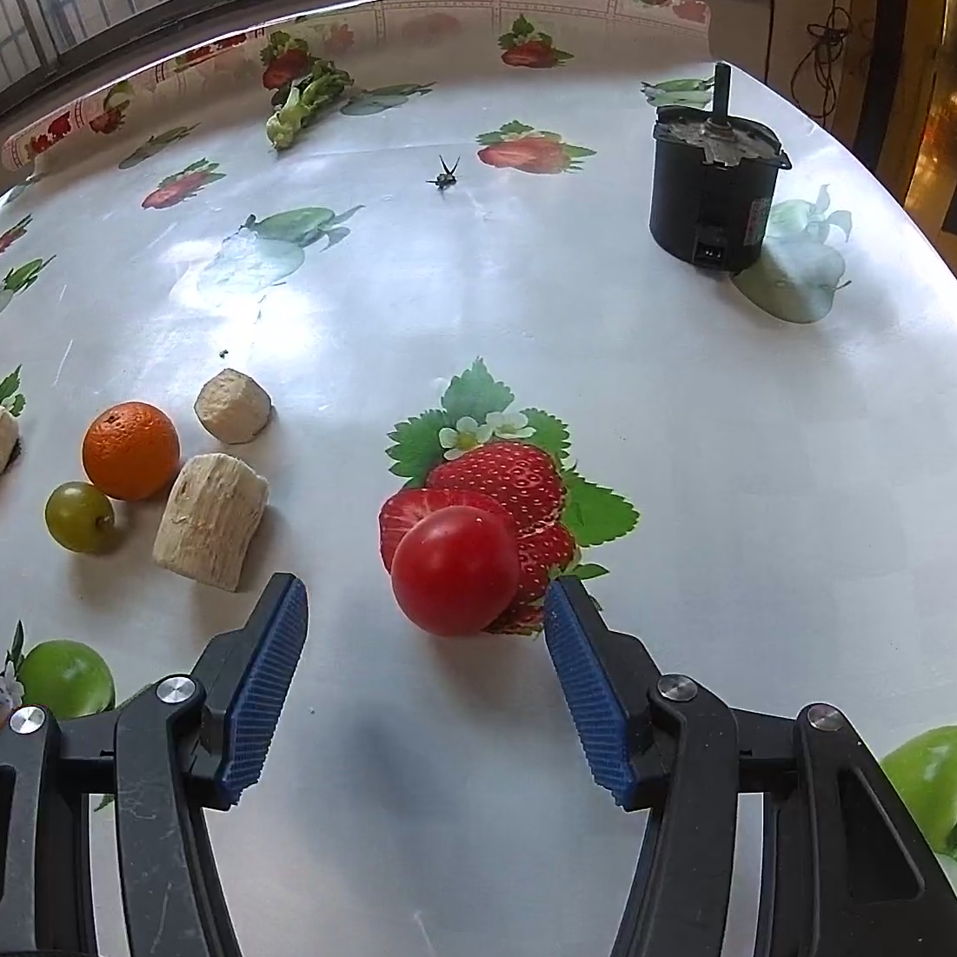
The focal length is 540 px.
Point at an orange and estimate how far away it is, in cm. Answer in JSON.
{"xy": [131, 458], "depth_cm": 15.9}
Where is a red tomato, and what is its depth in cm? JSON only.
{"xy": [455, 568], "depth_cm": 11.6}
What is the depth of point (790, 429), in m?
0.153
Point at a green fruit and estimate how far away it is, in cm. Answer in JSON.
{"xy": [69, 678], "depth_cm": 13.8}
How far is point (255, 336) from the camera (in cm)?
22.1
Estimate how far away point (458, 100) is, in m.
0.375
